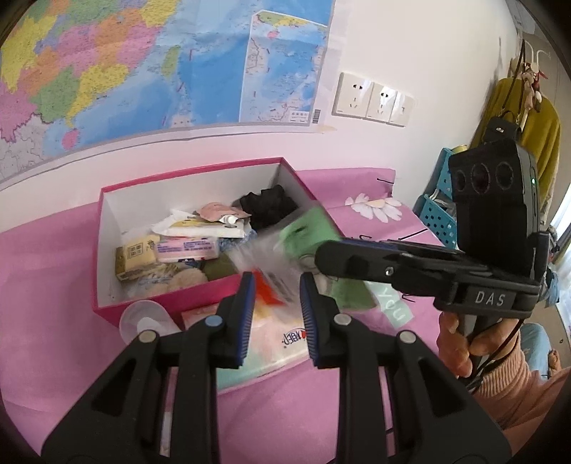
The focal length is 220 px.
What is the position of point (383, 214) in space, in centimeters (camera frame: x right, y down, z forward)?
(24.3, -2.2, 46.1)

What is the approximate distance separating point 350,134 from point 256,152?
20.8 cm

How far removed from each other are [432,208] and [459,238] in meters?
0.762

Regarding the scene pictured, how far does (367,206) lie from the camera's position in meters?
0.474

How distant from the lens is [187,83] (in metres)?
0.237

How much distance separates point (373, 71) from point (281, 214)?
343 mm

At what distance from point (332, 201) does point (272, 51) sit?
33.7 cm

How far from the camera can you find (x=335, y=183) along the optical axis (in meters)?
0.466

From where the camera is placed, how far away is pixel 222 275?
0.239 m

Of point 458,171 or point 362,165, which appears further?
point 362,165

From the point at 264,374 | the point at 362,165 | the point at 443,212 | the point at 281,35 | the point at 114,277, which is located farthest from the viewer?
the point at 443,212

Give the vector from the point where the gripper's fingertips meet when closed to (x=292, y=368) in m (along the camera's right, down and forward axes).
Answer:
(0.017, 0.131, 0.082)

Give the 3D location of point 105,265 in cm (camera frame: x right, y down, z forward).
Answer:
(-19.7, 4.7, 19.1)

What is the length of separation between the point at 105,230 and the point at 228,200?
0.199 meters

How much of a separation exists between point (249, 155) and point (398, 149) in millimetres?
423

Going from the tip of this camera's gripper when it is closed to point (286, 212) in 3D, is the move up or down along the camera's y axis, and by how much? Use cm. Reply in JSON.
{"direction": "up", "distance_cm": 5.2}

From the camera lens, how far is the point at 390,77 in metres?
0.344

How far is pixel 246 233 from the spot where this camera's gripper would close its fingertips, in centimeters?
15.1

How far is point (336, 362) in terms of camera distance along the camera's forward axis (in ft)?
0.216

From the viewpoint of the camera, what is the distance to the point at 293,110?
335 mm

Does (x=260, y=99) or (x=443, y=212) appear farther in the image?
(x=443, y=212)

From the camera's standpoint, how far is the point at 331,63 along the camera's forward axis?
0.958 ft

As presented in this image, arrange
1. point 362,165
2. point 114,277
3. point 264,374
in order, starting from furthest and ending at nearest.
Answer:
point 362,165 → point 114,277 → point 264,374

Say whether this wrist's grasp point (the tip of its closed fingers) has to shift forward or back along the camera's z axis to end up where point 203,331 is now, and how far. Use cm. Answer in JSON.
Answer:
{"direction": "back", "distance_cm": 6.0}

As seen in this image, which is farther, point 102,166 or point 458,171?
point 102,166

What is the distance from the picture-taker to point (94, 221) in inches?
10.62

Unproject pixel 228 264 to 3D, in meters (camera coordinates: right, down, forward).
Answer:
(-0.055, 0.046, 0.243)
